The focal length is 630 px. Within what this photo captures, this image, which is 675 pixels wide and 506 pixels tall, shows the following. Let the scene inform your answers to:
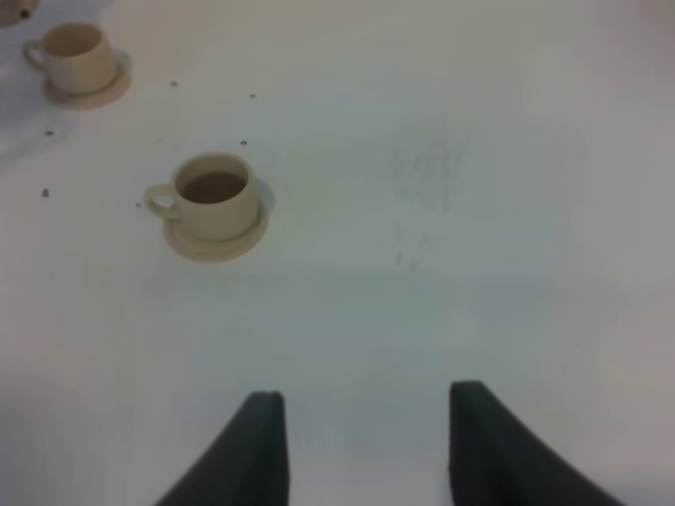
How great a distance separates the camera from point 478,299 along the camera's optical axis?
0.417m

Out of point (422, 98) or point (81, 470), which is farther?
point (422, 98)

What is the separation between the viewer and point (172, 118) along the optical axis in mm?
546

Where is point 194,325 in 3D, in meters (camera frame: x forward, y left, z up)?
(0.409, 0.091, -0.044)

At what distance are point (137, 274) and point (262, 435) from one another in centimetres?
36.2

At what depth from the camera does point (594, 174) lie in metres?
0.490

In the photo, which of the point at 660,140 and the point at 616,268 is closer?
the point at 616,268

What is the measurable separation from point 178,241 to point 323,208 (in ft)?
0.353

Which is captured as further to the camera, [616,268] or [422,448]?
[616,268]

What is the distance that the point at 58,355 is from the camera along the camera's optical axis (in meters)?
0.397

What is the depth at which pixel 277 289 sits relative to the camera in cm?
42.7

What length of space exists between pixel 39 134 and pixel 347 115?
25.8cm

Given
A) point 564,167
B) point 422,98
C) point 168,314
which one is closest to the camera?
point 168,314

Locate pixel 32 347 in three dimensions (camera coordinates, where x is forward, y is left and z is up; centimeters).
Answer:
(40.2, 19.0, -5.6)

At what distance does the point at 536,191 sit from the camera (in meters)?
0.480

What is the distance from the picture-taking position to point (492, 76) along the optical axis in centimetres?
57.4

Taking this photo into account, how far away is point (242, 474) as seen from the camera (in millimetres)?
87

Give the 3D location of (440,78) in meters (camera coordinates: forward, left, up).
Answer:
(0.575, -0.095, 0.161)

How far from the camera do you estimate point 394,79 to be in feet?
1.887

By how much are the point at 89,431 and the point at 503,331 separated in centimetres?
25.4

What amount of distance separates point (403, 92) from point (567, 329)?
0.869 feet

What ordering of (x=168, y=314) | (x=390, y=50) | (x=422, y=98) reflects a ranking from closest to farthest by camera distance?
(x=168, y=314)
(x=422, y=98)
(x=390, y=50)

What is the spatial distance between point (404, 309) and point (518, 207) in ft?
0.418
